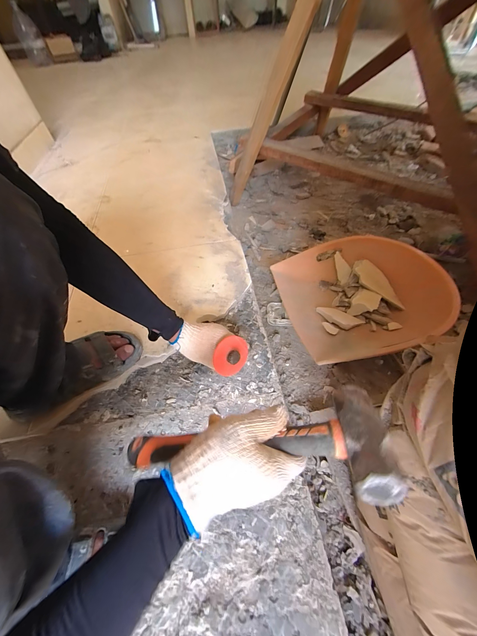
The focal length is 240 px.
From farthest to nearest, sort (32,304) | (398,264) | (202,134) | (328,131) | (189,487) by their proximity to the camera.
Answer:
(328,131)
(202,134)
(398,264)
(32,304)
(189,487)

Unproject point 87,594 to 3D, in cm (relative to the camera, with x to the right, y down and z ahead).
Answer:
(-10.8, 19.9, 17.4)

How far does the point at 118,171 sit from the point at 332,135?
4.370 ft

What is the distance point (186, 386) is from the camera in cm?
51.2

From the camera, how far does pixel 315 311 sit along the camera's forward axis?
0.695m

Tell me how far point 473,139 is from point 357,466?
1.644 metres

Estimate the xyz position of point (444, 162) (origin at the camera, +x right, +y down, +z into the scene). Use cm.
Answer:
(103.7, -78.4, 121.6)

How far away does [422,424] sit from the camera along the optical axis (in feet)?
0.789

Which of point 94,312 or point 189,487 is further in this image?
point 94,312

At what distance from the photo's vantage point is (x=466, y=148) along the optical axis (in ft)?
3.763

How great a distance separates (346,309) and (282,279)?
0.208 metres

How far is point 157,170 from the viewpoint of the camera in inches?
43.73

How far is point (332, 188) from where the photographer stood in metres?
1.194

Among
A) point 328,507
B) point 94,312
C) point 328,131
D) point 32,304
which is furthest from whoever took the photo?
point 328,131

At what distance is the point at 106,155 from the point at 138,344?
1.257 metres

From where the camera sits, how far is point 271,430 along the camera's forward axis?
0.244 metres

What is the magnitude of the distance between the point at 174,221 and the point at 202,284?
0.340 m

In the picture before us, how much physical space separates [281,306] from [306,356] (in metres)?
0.163

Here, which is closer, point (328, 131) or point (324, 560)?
point (324, 560)

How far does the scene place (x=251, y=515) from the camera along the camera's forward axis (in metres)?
0.384

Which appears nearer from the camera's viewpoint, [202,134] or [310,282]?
[310,282]

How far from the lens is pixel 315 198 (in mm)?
1146

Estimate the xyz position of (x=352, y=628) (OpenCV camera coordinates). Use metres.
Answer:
(0.168, 0.457, 0.355)
